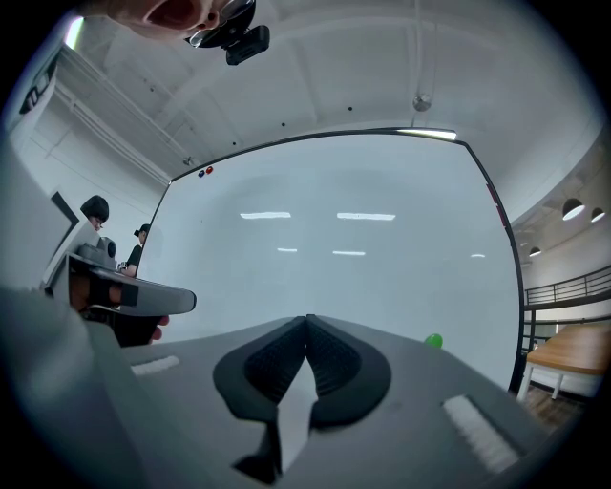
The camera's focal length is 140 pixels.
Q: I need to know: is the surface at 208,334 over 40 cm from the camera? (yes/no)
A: no
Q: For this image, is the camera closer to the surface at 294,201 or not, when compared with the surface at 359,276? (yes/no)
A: no
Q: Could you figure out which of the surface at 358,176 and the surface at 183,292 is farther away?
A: surface at 358,176
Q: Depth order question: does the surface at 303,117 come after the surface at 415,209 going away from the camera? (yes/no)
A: yes
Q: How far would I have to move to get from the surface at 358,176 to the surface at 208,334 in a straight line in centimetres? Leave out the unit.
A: 43.9
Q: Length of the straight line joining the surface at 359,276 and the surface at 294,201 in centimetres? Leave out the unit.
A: 18.4
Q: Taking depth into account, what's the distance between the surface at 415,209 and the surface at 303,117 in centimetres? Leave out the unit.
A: 230.9
